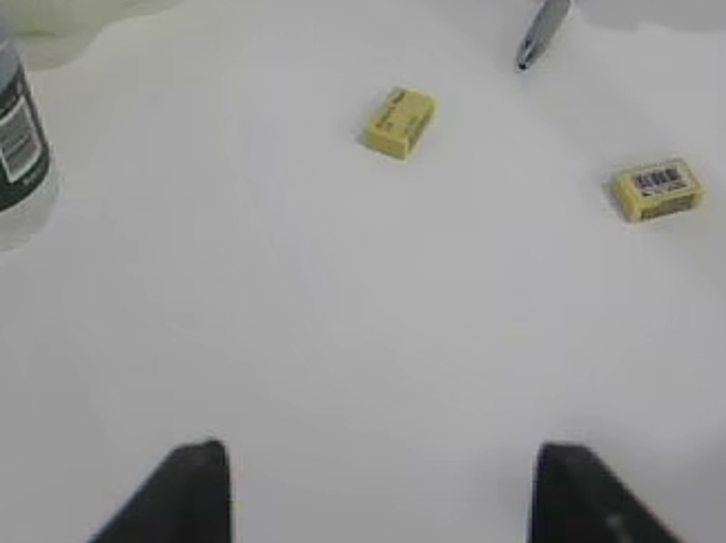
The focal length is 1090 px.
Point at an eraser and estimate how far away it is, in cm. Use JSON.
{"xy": [655, 190], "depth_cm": 45.1}
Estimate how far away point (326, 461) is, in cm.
38.2
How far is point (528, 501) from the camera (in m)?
0.371
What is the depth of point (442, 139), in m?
0.488
